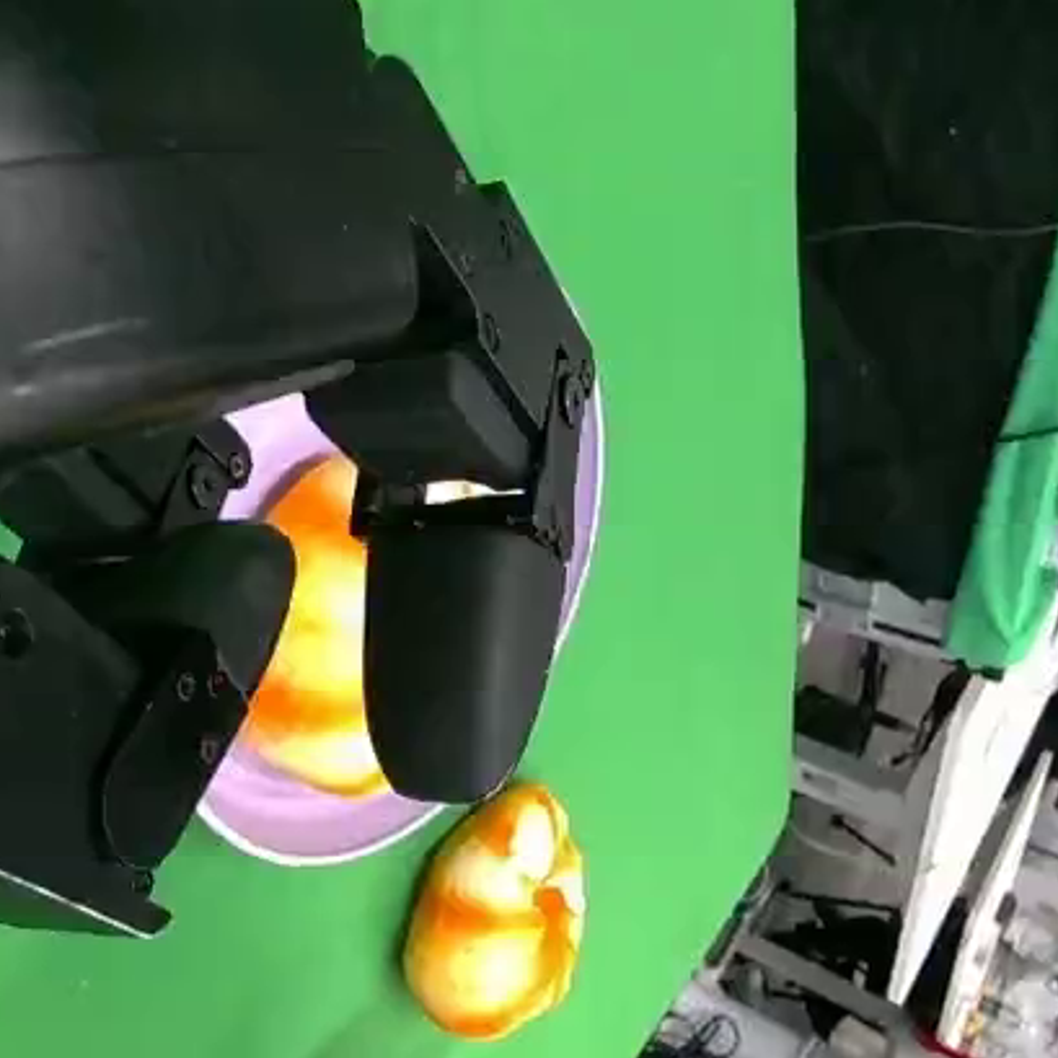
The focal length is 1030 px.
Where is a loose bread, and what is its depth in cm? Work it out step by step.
Pixel: (495, 919)
Endpoints: (473, 1039), (524, 783)
Size in the image = sqrt((524 - 473)^2 + (1039 - 783)^2) = 261 px
Physical size ≈ 10.5 cm
Depth = focal length * physical size / size in the image = 1030 * 10.5 / 261 = 41.4 cm
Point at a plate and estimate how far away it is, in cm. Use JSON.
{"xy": [272, 816], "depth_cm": 30.8}
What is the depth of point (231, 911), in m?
0.33
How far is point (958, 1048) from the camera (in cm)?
268.6
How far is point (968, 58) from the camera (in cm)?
70.3
